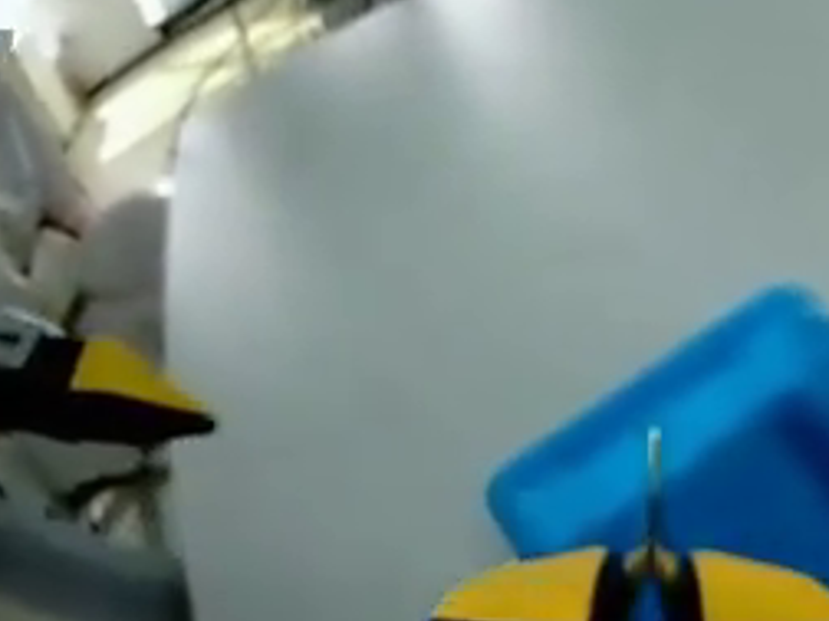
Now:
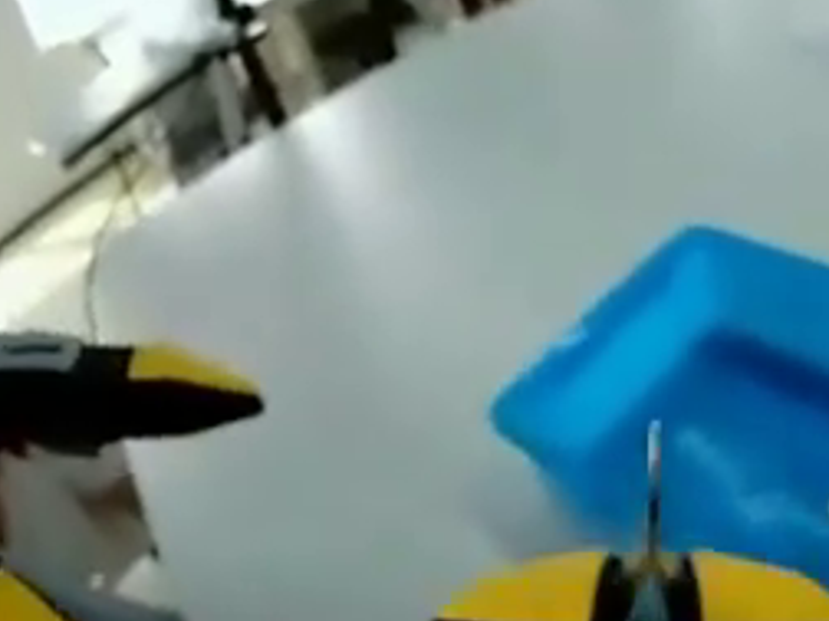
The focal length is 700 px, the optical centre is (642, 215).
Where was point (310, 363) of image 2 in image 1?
[356, 312]
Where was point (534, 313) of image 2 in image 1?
[596, 312]
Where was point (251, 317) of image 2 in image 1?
[312, 237]
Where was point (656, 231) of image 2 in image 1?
[756, 233]
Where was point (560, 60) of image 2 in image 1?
out of view
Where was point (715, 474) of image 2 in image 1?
hidden
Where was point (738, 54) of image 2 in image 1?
out of view
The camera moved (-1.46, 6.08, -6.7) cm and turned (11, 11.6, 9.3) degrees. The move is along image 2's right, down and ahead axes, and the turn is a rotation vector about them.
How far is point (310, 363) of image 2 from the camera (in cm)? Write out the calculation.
Match in image 1: (356, 312)
Lens distortion: too large to triangulate
Estimated depth ≈ 36.7 cm
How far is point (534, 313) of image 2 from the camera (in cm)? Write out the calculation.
Match in image 1: (596, 312)
Lens distortion: small
With the camera's turn undone = (596, 312) rotated by (-11, -11.6, -9.3) degrees = (474, 479)
Shift in y = 479 - 313 = 166 px
Pixels from centre = 479 - 215 = 264 px
Depth = (focal length * move down - pixels from centre * move ahead) / shift = (700 * 6.08 - 264 * (-6.7)) / 166 = (4256 - (-1768.8)) / 166 = 6024.8 / 166 = 36.3 cm
